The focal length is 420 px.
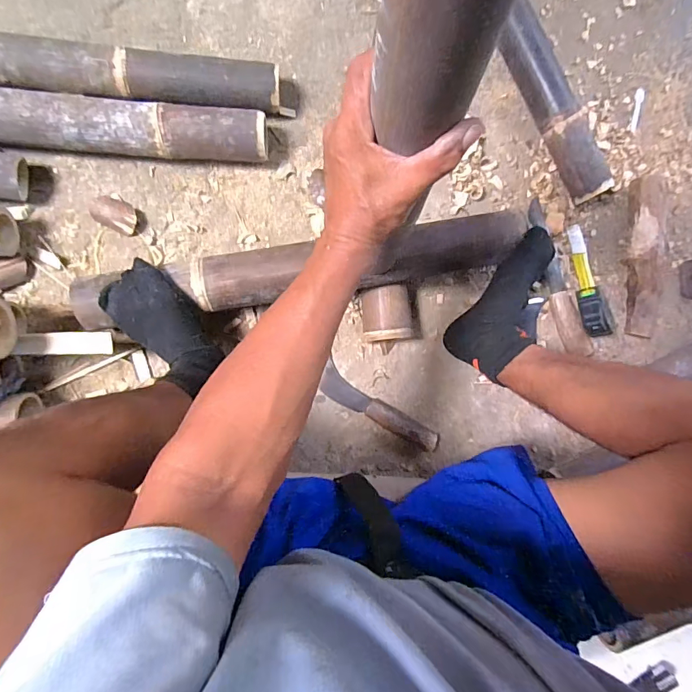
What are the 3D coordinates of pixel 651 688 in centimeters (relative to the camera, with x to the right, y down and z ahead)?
(48.9, 54.8, 67.2)

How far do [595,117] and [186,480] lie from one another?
35.02 inches

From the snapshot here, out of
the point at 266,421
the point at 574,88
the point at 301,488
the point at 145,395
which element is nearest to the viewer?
the point at 266,421

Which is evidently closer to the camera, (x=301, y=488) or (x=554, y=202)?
(x=301, y=488)

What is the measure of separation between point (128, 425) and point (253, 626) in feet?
0.785

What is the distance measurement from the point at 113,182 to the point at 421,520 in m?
0.660

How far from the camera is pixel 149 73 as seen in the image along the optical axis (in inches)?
23.80

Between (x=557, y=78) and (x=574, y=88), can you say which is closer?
(x=557, y=78)

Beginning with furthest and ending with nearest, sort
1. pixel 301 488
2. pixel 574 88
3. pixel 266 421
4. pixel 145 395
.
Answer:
1. pixel 574 88
2. pixel 301 488
3. pixel 145 395
4. pixel 266 421

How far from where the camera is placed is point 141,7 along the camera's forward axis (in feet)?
2.144

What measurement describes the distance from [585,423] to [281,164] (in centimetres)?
58.2

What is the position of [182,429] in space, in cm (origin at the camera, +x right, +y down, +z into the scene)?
(-11.6, 5.9, 29.7)

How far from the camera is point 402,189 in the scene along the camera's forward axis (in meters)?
0.315

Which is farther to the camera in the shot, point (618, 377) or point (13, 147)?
point (13, 147)

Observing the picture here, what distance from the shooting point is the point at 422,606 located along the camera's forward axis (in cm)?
28.1

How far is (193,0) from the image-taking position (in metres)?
0.661

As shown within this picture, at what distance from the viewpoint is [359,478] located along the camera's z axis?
54.6 centimetres

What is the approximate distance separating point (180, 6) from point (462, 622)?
876 mm

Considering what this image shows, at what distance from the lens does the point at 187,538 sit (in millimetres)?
237

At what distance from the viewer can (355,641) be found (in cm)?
21.6

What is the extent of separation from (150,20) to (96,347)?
518 millimetres

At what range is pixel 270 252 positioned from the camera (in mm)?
604

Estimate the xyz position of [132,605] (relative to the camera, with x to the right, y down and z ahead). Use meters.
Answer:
(-0.102, 0.124, 0.200)
